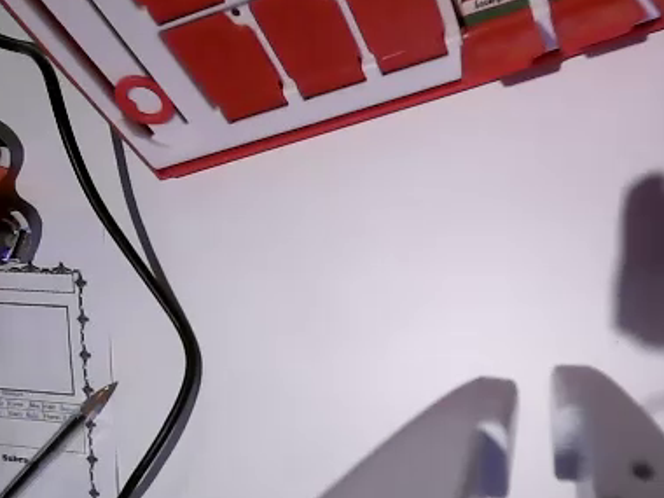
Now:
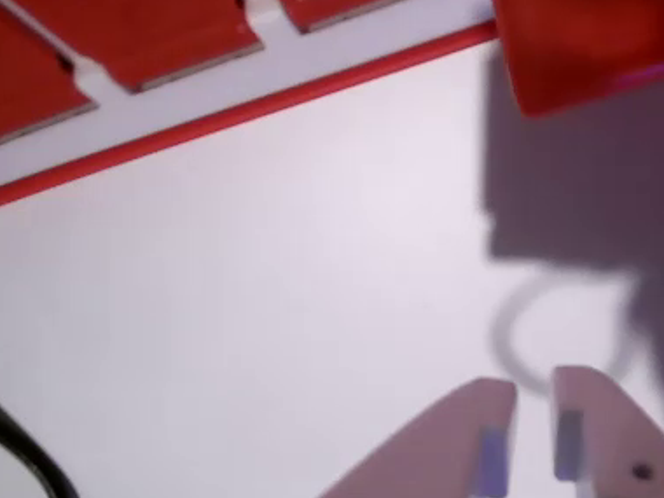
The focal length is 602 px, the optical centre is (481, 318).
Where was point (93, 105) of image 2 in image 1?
[285, 100]
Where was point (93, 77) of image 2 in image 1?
[290, 83]
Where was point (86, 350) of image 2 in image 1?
[236, 254]
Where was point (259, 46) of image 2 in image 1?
[364, 74]
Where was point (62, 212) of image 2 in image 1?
[246, 170]
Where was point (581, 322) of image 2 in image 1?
[516, 239]
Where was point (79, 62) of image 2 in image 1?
[287, 75]
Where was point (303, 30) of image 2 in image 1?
[384, 68]
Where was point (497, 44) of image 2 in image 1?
[473, 87]
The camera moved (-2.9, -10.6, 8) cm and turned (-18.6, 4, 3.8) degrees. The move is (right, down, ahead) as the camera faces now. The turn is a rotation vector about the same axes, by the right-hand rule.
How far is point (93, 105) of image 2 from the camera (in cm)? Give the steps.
In image 1: (285, 100)
Lens distortion: small
Without the rotation = (285, 100) rotated by (18.6, -4, -3.8) degrees = (167, -153)
Shift in y = -153 - 105 = -258 px
Pixels from centre = -153 - 318 = -471 px
Depth = (focal length * move down - pixels from centre * move ahead) / shift = (602 * (-10.6) - (-471) * 8) / (-258) = (-6381.2 - (-3768)) / (-258) = -2613.2 / (-258) = 10.1 cm
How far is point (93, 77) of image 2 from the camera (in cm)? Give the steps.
In image 1: (290, 83)
Lens distortion: small
Without the rotation = (290, 83) rotated by (18.6, -4, -3.8) degrees = (169, -178)
Shift in y = -178 - 77 = -255 px
Pixels from centre = -178 - 318 = -496 px
Depth = (focal length * move down - pixels from centre * move ahead) / shift = (602 * (-10.6) - (-496) * 8) / (-255) = (-6381.2 - (-3968)) / (-255) = -2413.2 / (-255) = 9.5 cm
